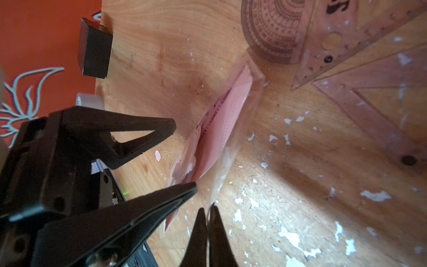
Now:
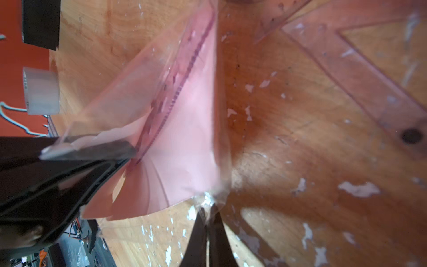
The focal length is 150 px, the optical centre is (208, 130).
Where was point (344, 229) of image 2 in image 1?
[367, 225]
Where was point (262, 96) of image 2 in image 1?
[298, 127]
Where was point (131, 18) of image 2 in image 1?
[183, 61]
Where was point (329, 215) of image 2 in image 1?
[355, 214]
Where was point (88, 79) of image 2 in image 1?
[136, 104]
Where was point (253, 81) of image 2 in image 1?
[290, 116]
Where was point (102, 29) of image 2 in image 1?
[154, 66]
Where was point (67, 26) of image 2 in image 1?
[117, 60]
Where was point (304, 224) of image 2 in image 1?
[336, 222]
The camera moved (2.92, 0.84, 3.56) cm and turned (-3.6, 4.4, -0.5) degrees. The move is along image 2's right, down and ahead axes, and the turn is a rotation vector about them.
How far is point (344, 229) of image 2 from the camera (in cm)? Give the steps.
Match in image 1: (367, 225)
Lens distortion: small, but non-square pixels can throw off triangulation
Depth by eye ~ 6.3 cm
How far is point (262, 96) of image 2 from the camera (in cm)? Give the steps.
Match in image 1: (298, 127)
Lens distortion: small
Corrected for the turn = (298, 127) rotated by (3.6, -4.4, 0.5) degrees = (283, 119)
Disparity in y = 119 - 96 = 23 px
Pixels from centre = 119 - 130 = -11 px
Depth = (focal length * move down - pixels from centre * move ahead) / disparity = (150 * 0.84 - (-11) * 3.56) / 23 = (126 - (-39.16)) / 23 = 165.16 / 23 = 7.2 cm
